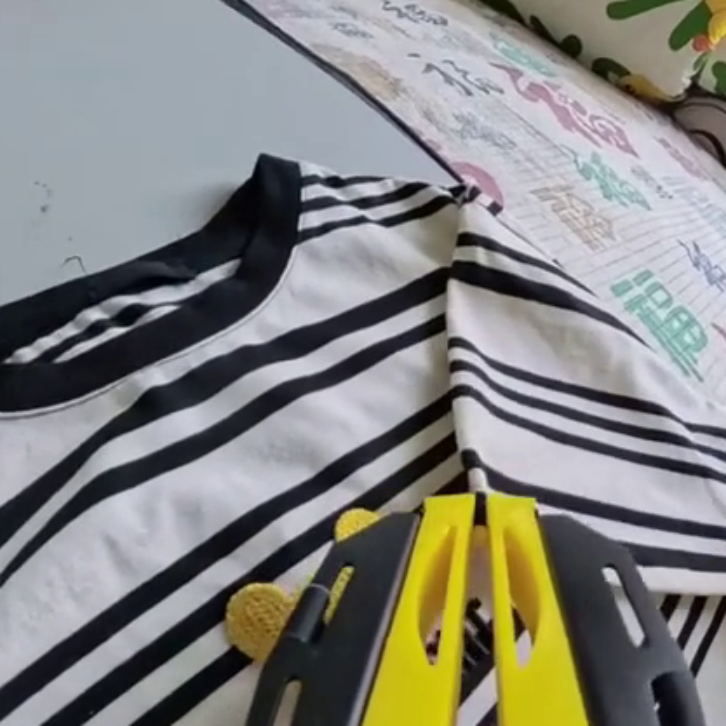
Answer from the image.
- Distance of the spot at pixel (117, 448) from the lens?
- Along the camera's viewing axis, the spot at pixel (117, 448) is 16.6 cm out.
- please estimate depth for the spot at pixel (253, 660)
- The range from the camera to the spot at pixel (253, 660) is 13.7 cm.
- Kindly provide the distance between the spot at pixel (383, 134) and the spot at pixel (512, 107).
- The real-world distance between the spot at pixel (383, 134) and the spot at pixel (512, 107) is approximately 26.7 cm.
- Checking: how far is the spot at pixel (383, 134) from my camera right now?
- The distance from the camera to the spot at pixel (383, 134) is 39.4 cm.
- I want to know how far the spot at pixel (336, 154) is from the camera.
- The distance between the lens and the spot at pixel (336, 154) is 35.3 cm.
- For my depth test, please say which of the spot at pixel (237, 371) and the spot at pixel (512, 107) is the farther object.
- Of the spot at pixel (237, 371) and the spot at pixel (512, 107), the one sitting further away is the spot at pixel (512, 107).
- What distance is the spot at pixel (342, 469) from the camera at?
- The range from the camera to the spot at pixel (342, 469) is 18.9 cm.
